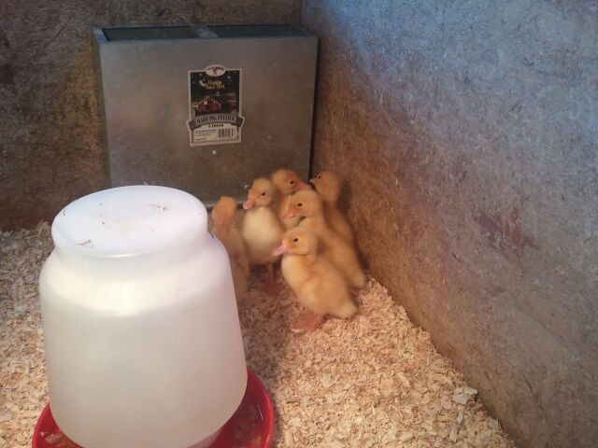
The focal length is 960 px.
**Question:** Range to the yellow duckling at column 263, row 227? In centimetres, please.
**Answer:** around 129.5 centimetres

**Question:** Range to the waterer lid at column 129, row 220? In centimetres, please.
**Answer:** around 94.0 centimetres

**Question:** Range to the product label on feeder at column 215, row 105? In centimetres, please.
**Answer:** around 136.8 centimetres

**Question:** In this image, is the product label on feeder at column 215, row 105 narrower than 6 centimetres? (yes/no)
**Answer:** no

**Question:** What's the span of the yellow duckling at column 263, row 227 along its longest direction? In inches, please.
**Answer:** around 6.0 inches

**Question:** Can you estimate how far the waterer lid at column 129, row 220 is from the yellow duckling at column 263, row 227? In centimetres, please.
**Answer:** around 37.4 centimetres

